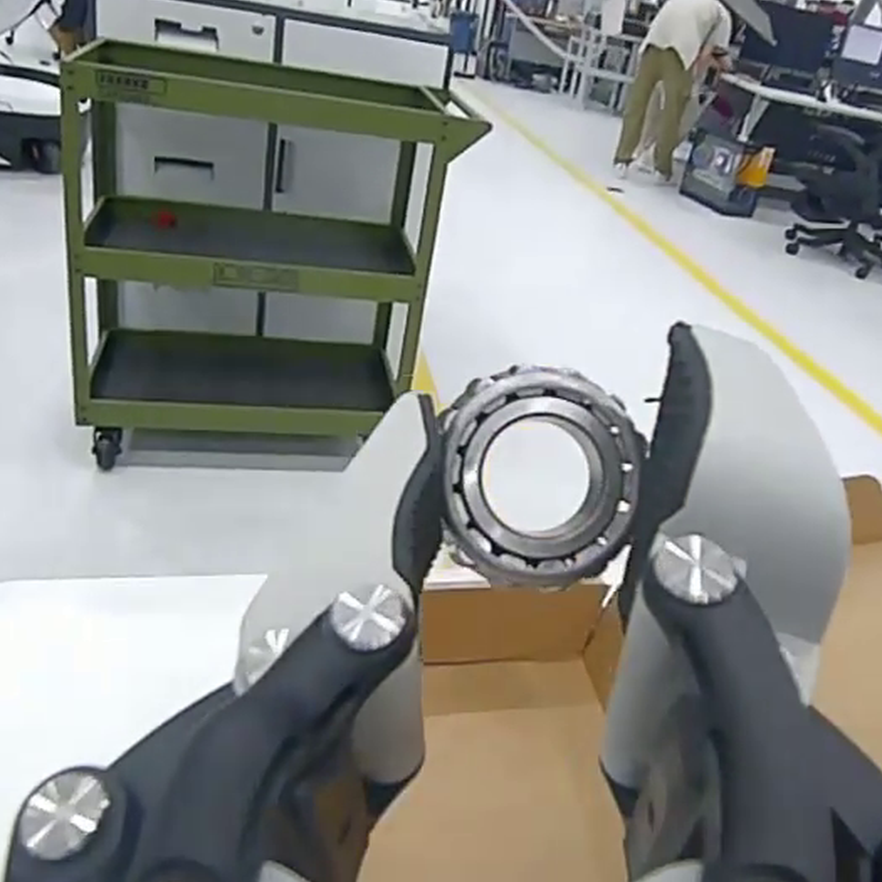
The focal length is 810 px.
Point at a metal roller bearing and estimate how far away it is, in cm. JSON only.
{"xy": [556, 556], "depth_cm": 12.4}
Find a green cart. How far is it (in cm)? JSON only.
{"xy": [251, 210], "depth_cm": 167.4}
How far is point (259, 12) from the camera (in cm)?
151.9
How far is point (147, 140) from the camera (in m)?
1.562
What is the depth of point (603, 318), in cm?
267.0
